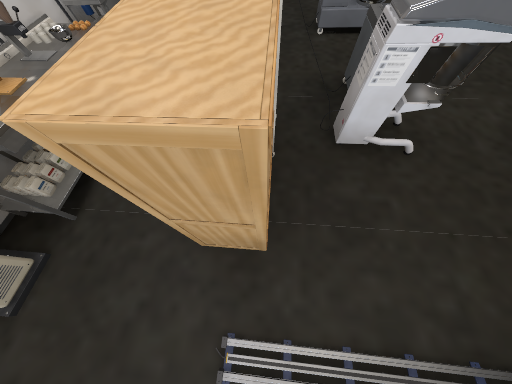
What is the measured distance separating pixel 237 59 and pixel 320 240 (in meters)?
1.670

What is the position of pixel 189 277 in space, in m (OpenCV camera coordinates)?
(-0.612, 0.787, 1.668)

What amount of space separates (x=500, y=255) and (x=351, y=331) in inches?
61.11

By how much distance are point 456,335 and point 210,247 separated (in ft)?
6.894

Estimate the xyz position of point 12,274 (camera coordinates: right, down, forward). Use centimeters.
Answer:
(-212.1, 71.9, 157.9)

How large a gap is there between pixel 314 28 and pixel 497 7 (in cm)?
338.2

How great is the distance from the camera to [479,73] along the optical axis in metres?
2.800

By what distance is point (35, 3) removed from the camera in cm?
208.3

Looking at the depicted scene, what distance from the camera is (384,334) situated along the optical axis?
1.416 m

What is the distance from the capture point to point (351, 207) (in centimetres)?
190.4

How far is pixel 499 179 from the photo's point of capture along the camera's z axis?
1971mm

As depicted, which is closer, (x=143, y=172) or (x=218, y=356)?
(x=143, y=172)

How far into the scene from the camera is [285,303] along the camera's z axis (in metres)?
1.540

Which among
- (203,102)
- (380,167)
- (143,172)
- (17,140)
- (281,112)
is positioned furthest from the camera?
(281,112)

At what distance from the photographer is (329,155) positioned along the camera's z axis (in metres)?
2.223

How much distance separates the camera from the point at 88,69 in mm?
490

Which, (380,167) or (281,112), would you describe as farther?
(281,112)

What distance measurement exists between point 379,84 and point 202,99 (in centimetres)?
183.2

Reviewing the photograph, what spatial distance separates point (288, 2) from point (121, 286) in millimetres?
6335

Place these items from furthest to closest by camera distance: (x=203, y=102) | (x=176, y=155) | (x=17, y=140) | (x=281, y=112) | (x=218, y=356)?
(x=281, y=112)
(x=17, y=140)
(x=218, y=356)
(x=176, y=155)
(x=203, y=102)

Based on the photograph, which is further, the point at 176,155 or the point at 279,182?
the point at 279,182

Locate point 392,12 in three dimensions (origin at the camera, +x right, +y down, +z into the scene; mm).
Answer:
(980, -1288, 1301)

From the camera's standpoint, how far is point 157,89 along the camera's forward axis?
0.435 m
